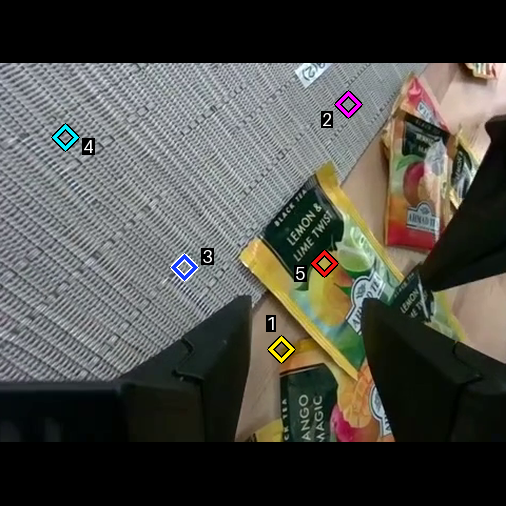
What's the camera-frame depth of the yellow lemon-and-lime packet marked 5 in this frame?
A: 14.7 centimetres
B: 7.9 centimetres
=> A
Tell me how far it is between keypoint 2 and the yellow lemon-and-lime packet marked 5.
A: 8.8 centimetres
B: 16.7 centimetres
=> A
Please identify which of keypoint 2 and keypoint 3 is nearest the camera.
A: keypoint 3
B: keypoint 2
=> A
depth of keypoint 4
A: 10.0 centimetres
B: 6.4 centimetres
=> A
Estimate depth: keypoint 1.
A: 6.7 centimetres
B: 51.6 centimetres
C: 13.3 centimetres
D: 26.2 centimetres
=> C
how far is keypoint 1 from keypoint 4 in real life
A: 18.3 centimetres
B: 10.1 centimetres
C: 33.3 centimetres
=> B
